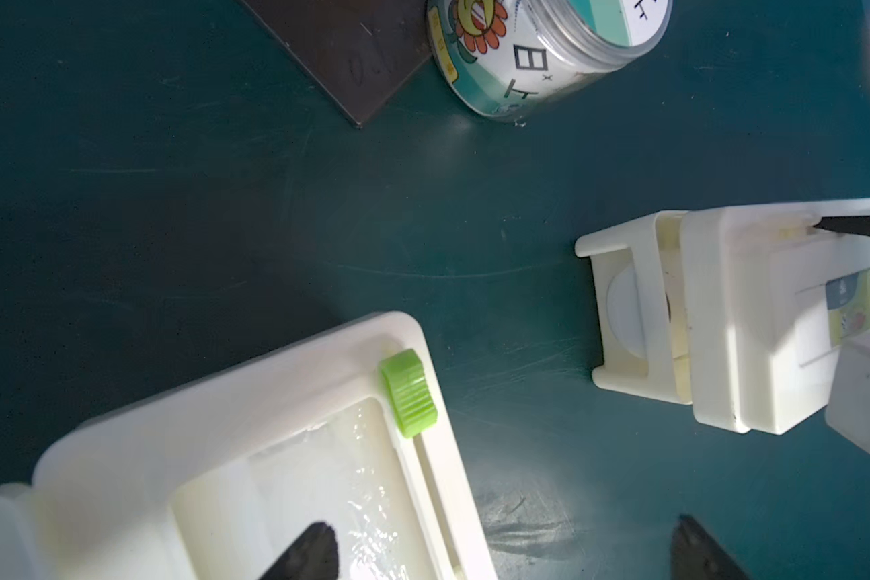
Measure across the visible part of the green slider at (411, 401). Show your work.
Real span ≈ 2.2 cm
Endpoints: (395, 354), (422, 431)
Apparent span = √((422 − 395)² + (431 − 354)²) = 82 px
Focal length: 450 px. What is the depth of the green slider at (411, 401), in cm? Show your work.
Depth = focal length × real span / apparent span = 450 × 2.2 / 82 = 12.1 cm
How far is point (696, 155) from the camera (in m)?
0.331
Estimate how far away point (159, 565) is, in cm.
10.7
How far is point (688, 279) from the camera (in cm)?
19.7
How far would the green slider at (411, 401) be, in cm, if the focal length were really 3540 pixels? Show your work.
Depth = focal length × real span / apparent span = 3540 × 2.2 / 82 = 95.0 cm
